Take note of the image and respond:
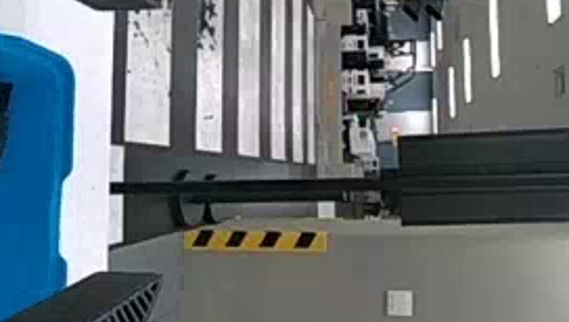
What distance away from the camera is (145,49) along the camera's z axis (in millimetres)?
2189

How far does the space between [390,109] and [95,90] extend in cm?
991.4

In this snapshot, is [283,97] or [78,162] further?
[283,97]

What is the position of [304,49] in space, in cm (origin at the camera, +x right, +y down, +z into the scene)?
(27.6, -148.8, 595.6)

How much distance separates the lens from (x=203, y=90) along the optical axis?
2.851 m

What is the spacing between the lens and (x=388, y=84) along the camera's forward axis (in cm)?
1002.4

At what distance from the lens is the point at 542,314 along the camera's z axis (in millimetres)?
2115

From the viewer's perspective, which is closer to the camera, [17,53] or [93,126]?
[17,53]

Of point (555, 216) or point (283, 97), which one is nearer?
point (555, 216)

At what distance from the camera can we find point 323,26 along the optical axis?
708.5 cm

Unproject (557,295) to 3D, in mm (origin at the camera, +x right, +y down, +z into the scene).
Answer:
(1324, 656, 2103)

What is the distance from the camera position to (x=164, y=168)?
2381mm

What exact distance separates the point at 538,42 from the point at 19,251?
16.962ft

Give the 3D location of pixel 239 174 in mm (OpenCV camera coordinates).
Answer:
(-327, 97, 3487)

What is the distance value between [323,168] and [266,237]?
473.0cm

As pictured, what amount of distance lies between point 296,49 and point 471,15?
426.4 cm

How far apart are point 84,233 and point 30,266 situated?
0.157 meters

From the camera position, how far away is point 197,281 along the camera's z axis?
2.525 meters

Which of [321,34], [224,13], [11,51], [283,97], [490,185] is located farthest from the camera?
[321,34]

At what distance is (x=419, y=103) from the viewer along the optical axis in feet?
32.621

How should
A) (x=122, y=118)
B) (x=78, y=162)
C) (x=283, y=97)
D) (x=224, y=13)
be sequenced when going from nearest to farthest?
(x=78, y=162), (x=122, y=118), (x=224, y=13), (x=283, y=97)

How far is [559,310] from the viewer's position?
209.8 cm

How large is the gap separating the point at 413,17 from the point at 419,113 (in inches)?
132.81
